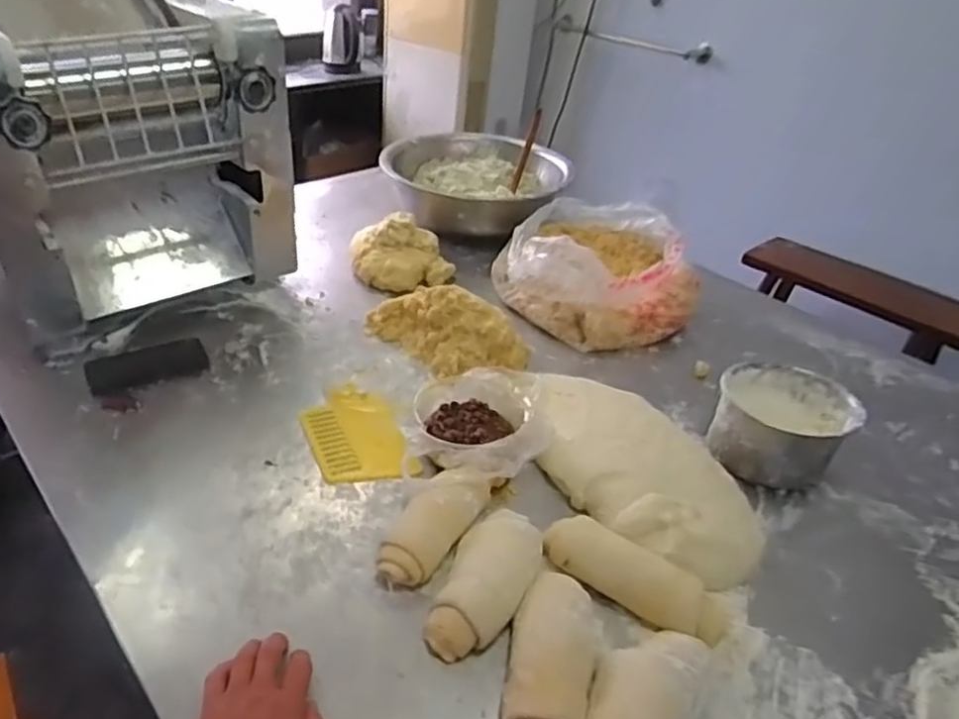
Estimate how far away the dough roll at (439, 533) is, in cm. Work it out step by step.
Opposite edges: (475, 470), (385, 585)
Real size ≈ 15.6 cm
Apparent size = √((475 - 385)² + (585 - 470)²) = 146 px
Focal length ≈ 680 px
Distance = focal length × real size / apparent size = 680 × 15.6 / 146 = 72.7 cm
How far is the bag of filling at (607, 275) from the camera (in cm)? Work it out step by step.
Opposite edges: (490, 276), (697, 276)
Real size ≈ 35.3 cm
Apparent size = 697 - 490 = 207 px
Distance = focal length × real size / apparent size = 680 × 35.3 / 207 = 116.0 cm
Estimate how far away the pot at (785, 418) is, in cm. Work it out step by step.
Opposite edges: (708, 427), (862, 425)
Real size ≈ 18.9 cm
Apparent size = √((862 - 708)² + (427 - 425)²) = 154 px
Distance = focal length × real size / apparent size = 680 × 18.9 / 154 = 83.5 cm
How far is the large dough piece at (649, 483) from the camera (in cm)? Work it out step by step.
Opposite edges: (538, 402), (764, 540)
Real size ≈ 31.7 cm
Apparent size = √((764 - 538)² + (540 - 402)²) = 265 px
Distance = focal length × real size / apparent size = 680 × 31.7 / 265 = 81.3 cm
